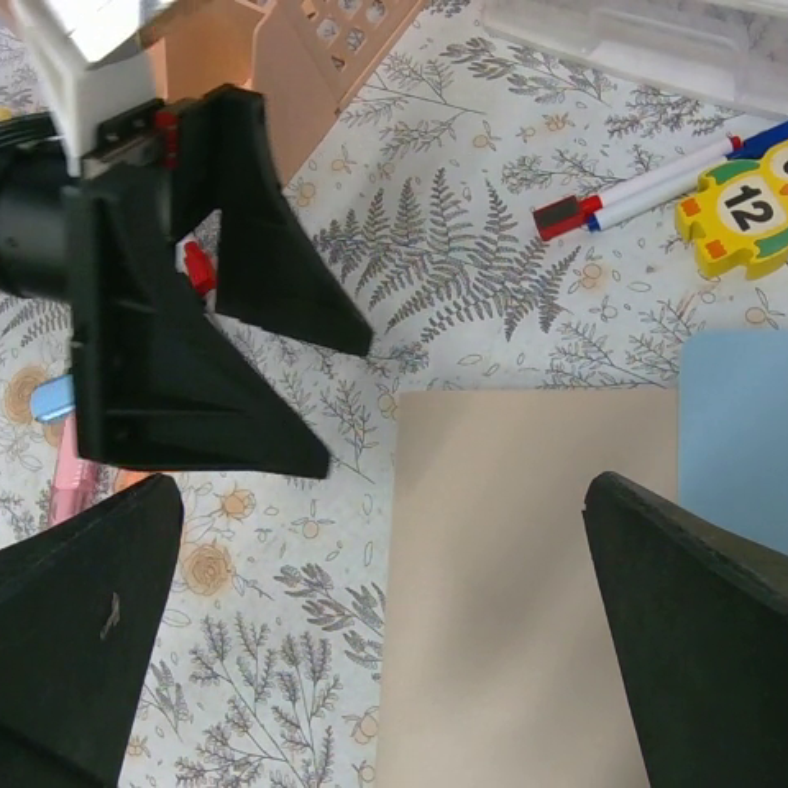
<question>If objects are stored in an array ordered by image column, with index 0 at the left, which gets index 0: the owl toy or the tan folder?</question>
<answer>The tan folder.</answer>
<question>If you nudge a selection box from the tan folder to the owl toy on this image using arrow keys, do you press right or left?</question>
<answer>Right.</answer>
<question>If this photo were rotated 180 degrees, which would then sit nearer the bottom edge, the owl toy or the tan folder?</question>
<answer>The owl toy.</answer>
